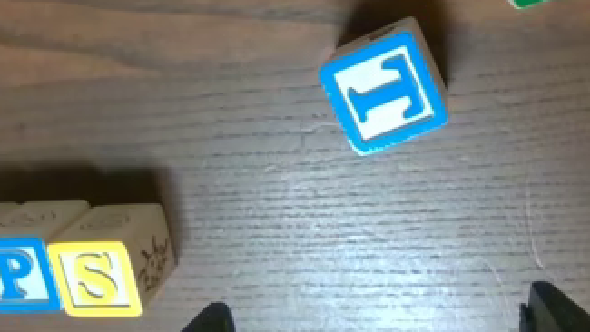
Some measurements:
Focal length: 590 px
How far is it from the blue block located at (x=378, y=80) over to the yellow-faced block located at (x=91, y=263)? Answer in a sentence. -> I'd say 119 mm.
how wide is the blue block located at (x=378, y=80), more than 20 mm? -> yes
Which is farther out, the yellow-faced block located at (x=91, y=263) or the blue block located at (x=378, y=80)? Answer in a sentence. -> The yellow-faced block lies farther out.
